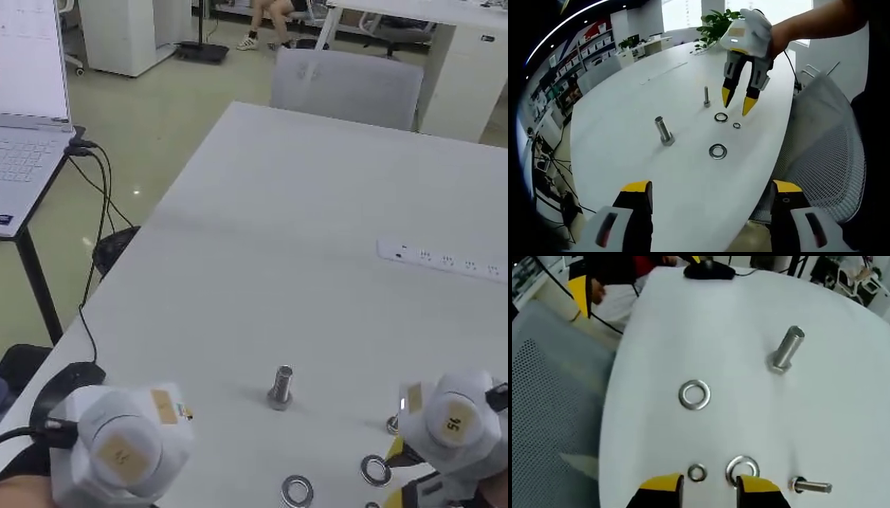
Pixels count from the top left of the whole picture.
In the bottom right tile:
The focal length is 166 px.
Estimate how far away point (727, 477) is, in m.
0.155
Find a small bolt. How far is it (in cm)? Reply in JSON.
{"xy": [811, 485], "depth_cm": 11.3}
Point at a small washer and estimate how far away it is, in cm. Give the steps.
Pixel: (697, 472)
Endpoints: (687, 472), (707, 472)
Size in the image = 707 - 687 = 20 px
Real size ~ 2.0 cm
Distance from the camera = focal length * real size / size in the image = 166 * 2.0 / 20 = 16.6 cm
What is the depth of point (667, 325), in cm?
23.0
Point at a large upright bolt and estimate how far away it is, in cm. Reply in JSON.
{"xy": [788, 346], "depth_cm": 15.5}
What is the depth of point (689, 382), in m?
0.193
